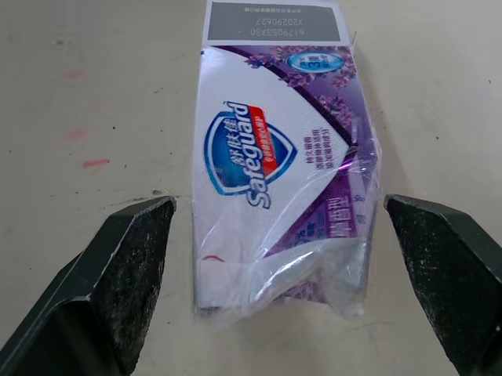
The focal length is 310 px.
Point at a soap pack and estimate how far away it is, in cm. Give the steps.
Pixel: (275, 180)
Endpoints: (193, 158), (380, 158)
Size in the image = 380 − 193 = 187 px
Real size ≈ 5.9 cm
Distance = focal length × real size / size in the image = 310 × 5.9 / 187 = 9.8 cm
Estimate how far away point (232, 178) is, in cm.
9.2
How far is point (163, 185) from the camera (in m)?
0.127
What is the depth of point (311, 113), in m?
0.103
